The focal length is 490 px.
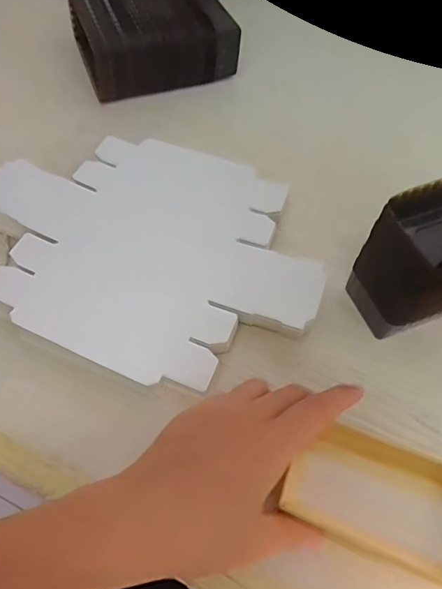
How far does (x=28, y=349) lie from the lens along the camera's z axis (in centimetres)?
31.7

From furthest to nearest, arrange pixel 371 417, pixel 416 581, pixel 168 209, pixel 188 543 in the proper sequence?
1. pixel 168 209
2. pixel 371 417
3. pixel 416 581
4. pixel 188 543

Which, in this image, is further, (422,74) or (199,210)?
(422,74)

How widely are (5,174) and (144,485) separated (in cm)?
24.9

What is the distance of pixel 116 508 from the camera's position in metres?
0.227

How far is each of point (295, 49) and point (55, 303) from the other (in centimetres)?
36.6

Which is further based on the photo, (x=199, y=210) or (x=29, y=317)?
(x=199, y=210)

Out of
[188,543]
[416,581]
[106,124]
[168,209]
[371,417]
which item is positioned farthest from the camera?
[106,124]

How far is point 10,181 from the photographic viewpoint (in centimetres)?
35.3

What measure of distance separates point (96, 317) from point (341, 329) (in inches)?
6.67

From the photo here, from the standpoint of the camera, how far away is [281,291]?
0.333m

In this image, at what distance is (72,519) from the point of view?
22.3 centimetres

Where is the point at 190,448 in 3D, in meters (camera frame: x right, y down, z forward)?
(-0.015, 0.076, 0.243)

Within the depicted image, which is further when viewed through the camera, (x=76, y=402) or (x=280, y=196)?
(x=280, y=196)

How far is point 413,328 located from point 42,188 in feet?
0.944

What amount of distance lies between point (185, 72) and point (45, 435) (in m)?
0.339

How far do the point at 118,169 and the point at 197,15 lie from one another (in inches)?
6.95

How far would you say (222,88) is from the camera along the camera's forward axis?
1.537 ft

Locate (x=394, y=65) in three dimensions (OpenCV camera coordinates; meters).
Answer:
(0.175, -0.231, 0.493)

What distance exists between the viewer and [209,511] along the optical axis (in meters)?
0.233

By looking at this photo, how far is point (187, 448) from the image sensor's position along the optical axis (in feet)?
0.798

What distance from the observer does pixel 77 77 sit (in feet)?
1.522

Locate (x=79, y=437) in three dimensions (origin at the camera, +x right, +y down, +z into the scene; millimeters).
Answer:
(-85, 85, 293)
